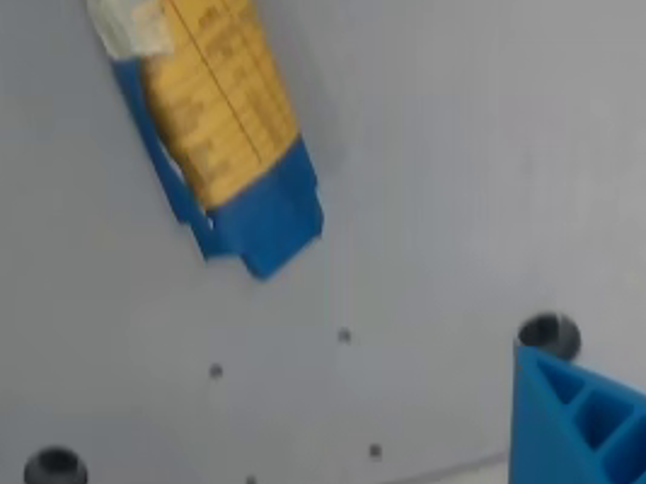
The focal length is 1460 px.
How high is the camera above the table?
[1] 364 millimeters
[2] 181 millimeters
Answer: 1
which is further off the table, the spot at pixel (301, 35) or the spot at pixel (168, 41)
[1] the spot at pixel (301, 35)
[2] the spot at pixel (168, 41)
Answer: 2
